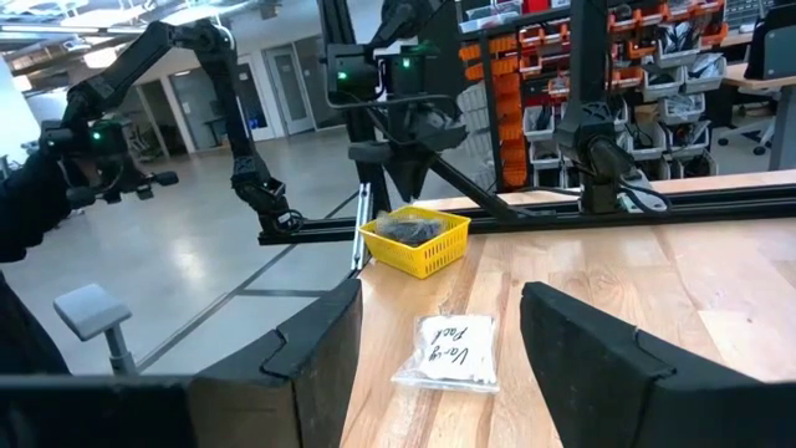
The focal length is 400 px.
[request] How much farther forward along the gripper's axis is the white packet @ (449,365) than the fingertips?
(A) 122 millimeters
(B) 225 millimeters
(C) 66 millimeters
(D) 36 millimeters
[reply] (B) 225 millimeters
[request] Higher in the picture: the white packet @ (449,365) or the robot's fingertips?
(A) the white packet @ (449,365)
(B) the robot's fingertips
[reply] (B) the robot's fingertips
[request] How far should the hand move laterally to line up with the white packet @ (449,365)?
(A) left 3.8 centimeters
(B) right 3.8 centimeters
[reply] (B) right 3.8 centimeters
